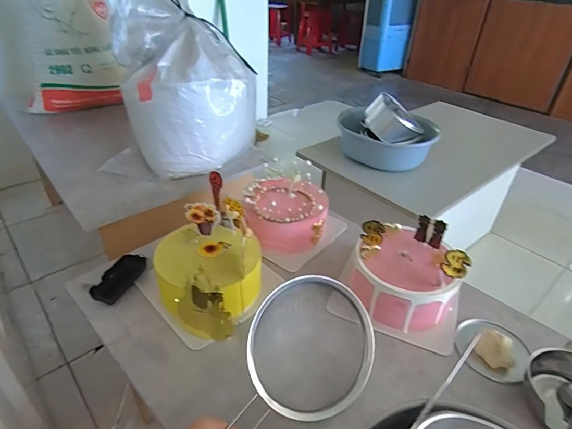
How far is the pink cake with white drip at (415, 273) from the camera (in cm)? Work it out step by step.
Opposite edges: (342, 273), (466, 273)
Physical span ≈ 21.3 cm
Span in pixels = 466 - 342 = 124 px
Focal length ≈ 370 px
Distance from the camera = focal length * physical span / span in pixels = 370 * 21.3 / 124 = 63.6 cm
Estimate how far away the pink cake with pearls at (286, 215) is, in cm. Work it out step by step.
Opposite edges: (243, 204), (329, 204)
Physical span ≈ 18.2 cm
Span in pixels = 329 - 243 = 86 px
Distance from the camera = focal length * physical span / span in pixels = 370 * 18.2 / 86 = 78.3 cm
